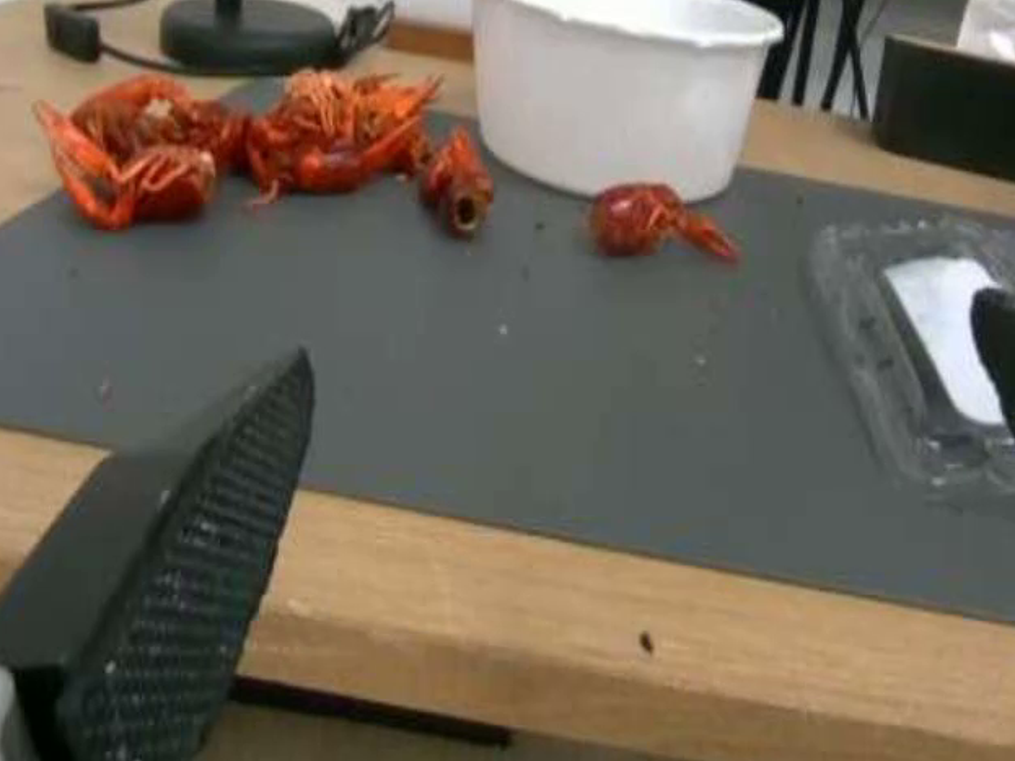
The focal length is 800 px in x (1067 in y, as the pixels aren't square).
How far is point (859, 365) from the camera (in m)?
0.37
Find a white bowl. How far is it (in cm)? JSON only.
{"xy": [618, 75], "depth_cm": 47.5}
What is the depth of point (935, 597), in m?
0.26
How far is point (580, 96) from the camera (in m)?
0.49
